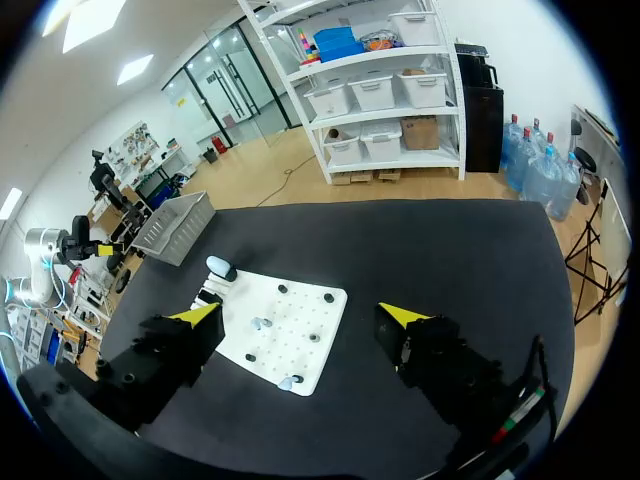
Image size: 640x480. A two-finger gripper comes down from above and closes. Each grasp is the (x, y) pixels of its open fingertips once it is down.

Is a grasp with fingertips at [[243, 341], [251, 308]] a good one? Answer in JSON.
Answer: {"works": false, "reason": "misses"}

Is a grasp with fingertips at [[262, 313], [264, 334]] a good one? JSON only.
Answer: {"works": true}

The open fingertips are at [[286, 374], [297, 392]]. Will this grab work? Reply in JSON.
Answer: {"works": true}

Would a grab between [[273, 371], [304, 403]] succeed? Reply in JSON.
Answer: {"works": true}

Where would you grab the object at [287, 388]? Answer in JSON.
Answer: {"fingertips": [[287, 360], [297, 406]]}

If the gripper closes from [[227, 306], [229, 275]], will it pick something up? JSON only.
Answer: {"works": false, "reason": "finger_hits_object"}

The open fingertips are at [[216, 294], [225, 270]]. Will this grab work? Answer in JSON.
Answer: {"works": false, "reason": "finger_hits_object"}

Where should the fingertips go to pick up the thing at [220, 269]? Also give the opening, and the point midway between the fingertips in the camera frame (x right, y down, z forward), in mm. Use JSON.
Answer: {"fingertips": [[218, 282], [229, 261]], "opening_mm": 48, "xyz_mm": [-157, 72, 375]}

